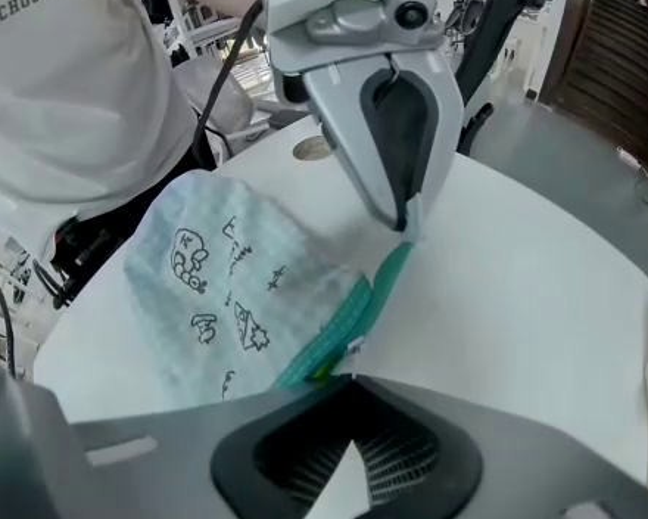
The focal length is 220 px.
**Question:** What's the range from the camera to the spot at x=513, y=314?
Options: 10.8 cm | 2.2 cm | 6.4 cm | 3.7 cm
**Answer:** 10.8 cm

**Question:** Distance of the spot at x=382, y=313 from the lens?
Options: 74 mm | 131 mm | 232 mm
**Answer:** 131 mm

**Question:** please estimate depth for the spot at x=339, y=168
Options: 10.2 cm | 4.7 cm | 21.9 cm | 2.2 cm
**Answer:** 21.9 cm

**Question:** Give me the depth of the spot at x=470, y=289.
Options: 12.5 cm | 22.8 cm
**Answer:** 12.5 cm

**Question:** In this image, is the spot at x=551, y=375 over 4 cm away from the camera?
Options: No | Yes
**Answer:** Yes

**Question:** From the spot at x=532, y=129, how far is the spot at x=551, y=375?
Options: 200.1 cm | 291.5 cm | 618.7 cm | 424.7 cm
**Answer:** 200.1 cm

